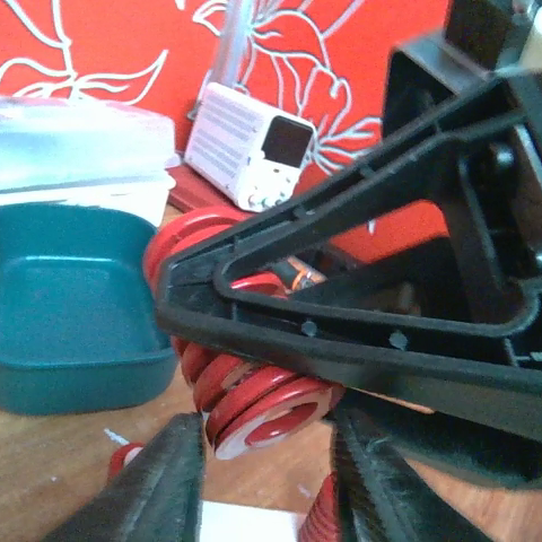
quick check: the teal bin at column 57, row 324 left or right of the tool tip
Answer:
left
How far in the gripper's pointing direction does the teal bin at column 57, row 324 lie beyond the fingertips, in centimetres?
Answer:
about 26.6 centimeters
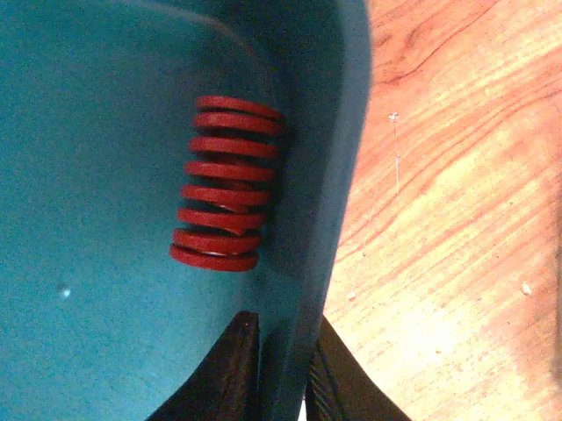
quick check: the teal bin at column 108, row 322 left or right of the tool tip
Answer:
left
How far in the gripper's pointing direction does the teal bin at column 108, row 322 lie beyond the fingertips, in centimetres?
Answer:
about 2.5 centimeters
